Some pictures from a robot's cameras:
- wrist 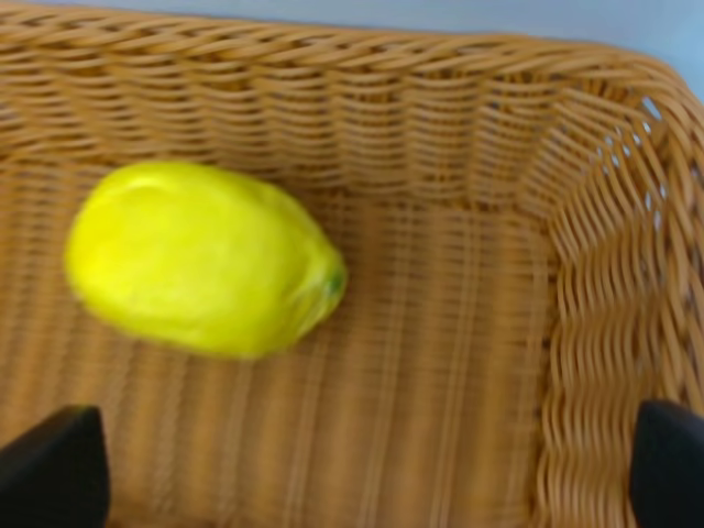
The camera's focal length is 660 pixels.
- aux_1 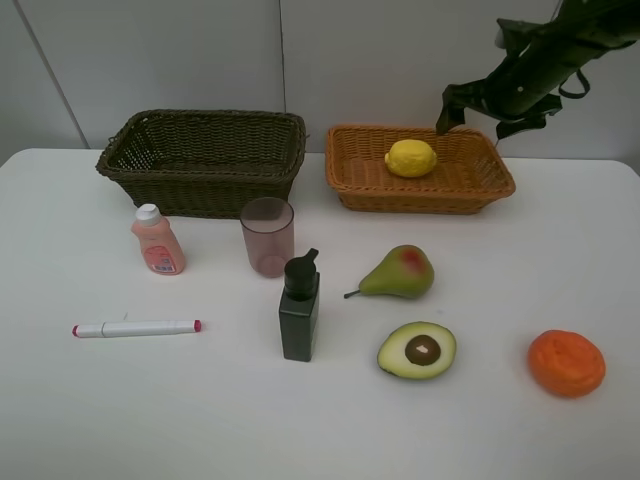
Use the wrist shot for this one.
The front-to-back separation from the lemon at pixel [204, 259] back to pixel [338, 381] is 4.5 centimetres.
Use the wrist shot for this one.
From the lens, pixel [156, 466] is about 23.8 centimetres away.
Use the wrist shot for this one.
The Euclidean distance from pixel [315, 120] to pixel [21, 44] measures 9.7 centimetres.
